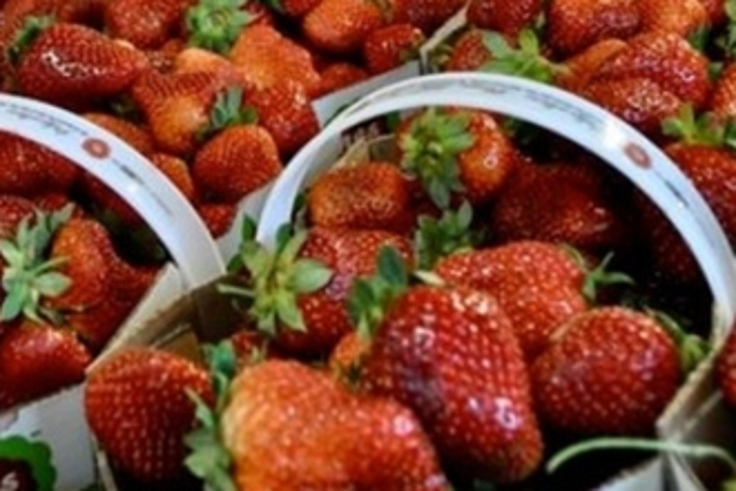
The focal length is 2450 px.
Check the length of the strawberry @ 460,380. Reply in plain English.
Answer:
Maybe 4.5 cm.
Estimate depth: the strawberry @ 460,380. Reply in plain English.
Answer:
49.7 cm.
